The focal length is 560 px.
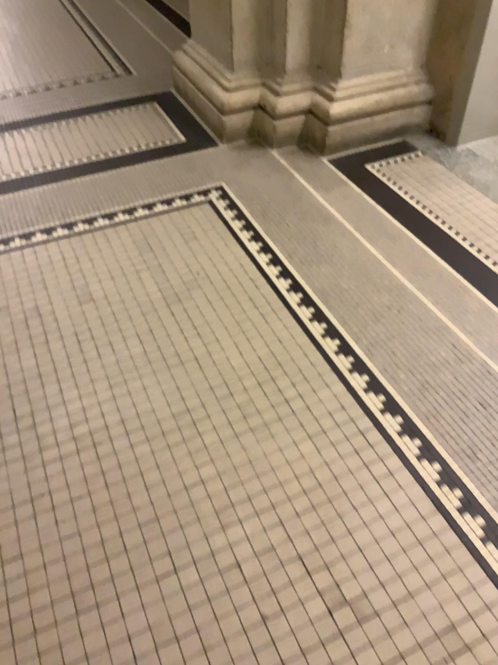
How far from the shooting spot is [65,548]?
127cm

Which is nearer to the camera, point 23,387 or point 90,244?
point 23,387

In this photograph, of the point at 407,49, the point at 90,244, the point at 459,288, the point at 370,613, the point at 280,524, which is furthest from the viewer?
the point at 407,49

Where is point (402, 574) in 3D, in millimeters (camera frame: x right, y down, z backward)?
(339, 546, -1222)

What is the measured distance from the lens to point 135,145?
107 inches

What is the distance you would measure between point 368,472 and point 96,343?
0.91 meters

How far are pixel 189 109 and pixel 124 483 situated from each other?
2.23 metres

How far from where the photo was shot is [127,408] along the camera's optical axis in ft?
5.10

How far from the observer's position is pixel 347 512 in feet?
4.36

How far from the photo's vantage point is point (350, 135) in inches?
98.7

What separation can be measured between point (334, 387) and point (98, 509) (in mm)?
715

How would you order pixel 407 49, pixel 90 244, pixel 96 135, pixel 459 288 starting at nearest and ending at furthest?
pixel 459 288 → pixel 90 244 → pixel 407 49 → pixel 96 135

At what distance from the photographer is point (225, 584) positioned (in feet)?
3.97

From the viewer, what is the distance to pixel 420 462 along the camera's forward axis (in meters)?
1.41

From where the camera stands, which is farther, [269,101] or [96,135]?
[96,135]

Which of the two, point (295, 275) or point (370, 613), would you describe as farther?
point (295, 275)

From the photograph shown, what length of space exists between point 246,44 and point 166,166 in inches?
25.7

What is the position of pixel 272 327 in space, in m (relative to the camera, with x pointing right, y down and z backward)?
(0.08, 0.01, -1.78)

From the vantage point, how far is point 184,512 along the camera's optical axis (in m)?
1.33

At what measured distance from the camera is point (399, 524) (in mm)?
1303

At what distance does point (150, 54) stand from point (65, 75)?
59 cm

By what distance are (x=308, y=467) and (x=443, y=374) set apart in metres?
0.52

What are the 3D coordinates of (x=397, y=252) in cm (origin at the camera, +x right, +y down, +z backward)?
(55, -27, -206)
